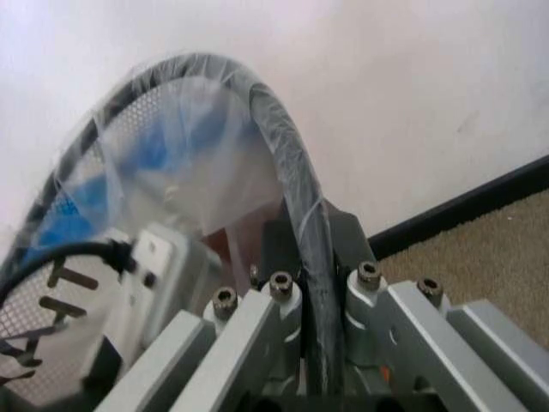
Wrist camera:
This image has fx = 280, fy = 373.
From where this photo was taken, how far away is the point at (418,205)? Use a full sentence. The point at (418,205) lies at roughly 0.500 m from the camera.
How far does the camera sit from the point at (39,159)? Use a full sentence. In this image, the depth of the point at (39,159) is roughly 0.444 m.
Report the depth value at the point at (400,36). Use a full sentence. The point at (400,36) appears at a camera distance of 0.367 m.
